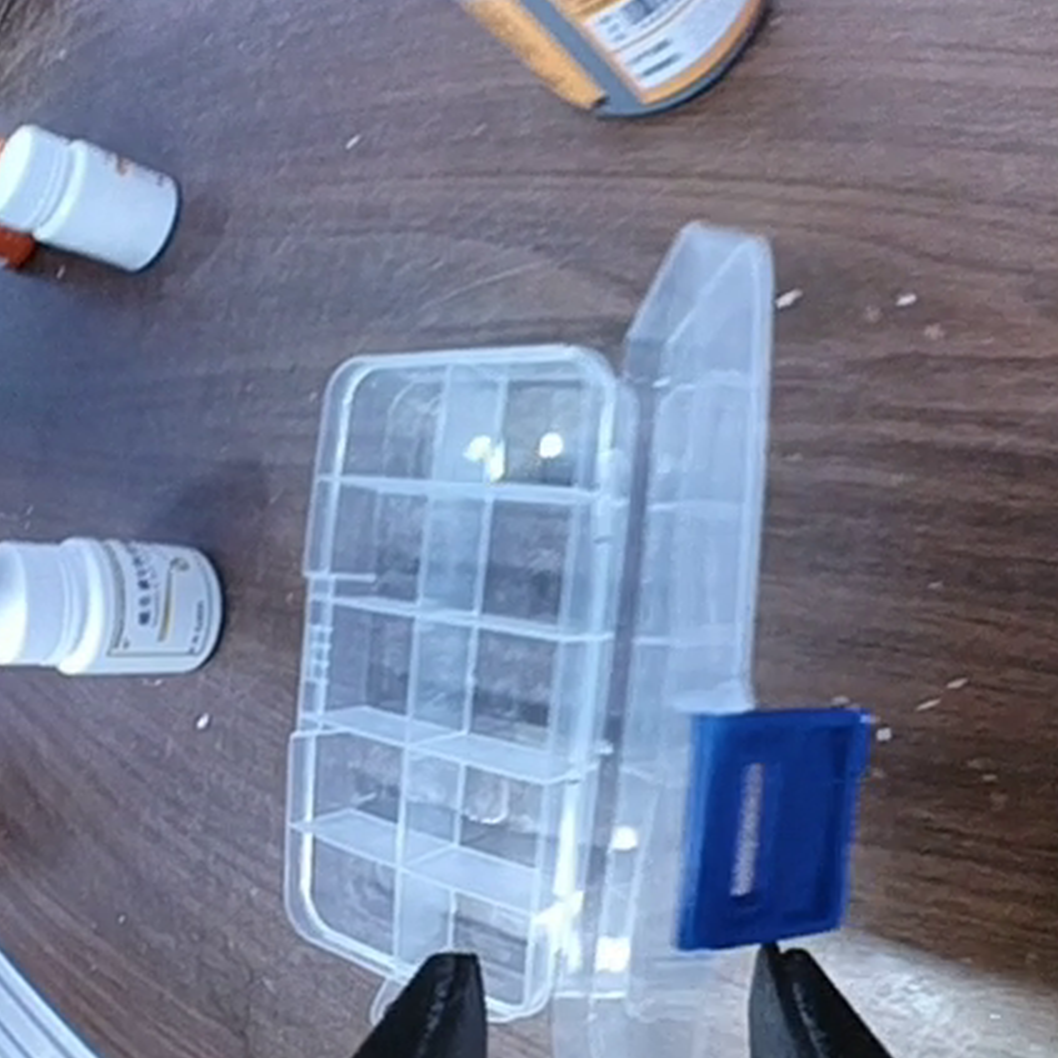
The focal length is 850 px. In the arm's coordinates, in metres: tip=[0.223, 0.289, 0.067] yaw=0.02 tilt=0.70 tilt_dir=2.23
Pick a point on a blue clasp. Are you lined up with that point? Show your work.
Blue clasp: pixel (769, 826)
Going straight down, the gripper lands at: (758, 875)
Offset right in the image ≈ 0.020 m
Offset up in the image ≈ 0.024 m
Image right, in the arm's axes = (cos(yaw), sin(yaw)) = (cos(0.02), sin(0.02)) = (1.000, 0.020)
Image up, in the arm's axes = (-sin(yaw), cos(yaw)) = (-0.020, 1.000)
Move = offset right × image right + offset up × image up = 0.020 × (1.000, 0.020) + 0.024 × (-0.020, 1.000) = (0.020, 0.024) m
Goal = tip + move = (0.223, 0.289) + (0.020, 0.024) = (0.243, 0.313) m
Length of the move = √(0.020² + 0.024²) = 0.031 m
Lined up (within 0.02 m)? 0.031 ≥ 0.02, so no
